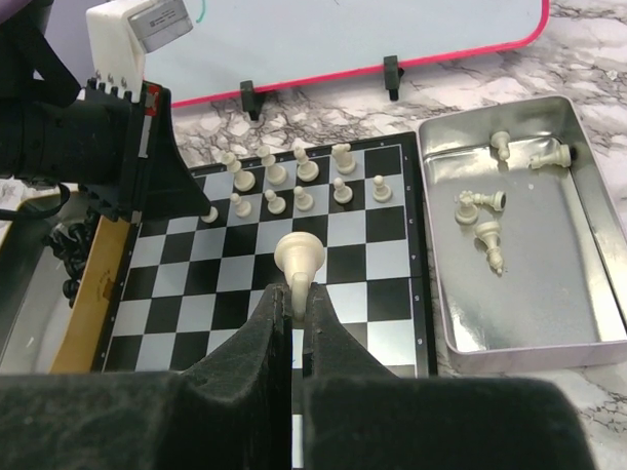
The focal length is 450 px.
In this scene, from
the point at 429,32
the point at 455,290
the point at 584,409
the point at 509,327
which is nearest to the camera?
the point at 584,409

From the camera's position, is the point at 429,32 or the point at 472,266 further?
the point at 429,32

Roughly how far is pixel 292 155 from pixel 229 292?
14.4 cm

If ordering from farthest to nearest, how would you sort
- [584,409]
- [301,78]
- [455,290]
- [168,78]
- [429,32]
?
[168,78]
[301,78]
[429,32]
[455,290]
[584,409]

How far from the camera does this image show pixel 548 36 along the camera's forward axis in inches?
16.82

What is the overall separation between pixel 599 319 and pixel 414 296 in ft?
0.398

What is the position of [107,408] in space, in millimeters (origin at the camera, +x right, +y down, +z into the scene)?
(-15, 13, 32)

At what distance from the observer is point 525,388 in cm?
3.3

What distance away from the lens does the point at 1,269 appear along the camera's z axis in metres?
0.431

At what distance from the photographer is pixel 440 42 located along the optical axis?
40.8 centimetres

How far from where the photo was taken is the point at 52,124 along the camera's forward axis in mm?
265

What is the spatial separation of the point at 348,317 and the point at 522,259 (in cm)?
13.5

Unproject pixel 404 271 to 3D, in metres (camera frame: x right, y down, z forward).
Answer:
(0.068, 0.027, 0.332)

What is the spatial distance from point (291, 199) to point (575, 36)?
31.1cm

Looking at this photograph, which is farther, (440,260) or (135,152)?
(440,260)

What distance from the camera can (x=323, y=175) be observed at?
1.311 ft

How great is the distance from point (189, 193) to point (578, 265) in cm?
30.3

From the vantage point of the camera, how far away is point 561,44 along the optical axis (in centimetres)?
41.8

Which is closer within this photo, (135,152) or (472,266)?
(135,152)

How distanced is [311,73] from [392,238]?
20.5cm

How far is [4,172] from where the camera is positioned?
25.8 cm

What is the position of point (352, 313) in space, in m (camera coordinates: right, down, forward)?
(0.029, 0.058, 0.328)

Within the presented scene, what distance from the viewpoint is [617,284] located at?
287mm
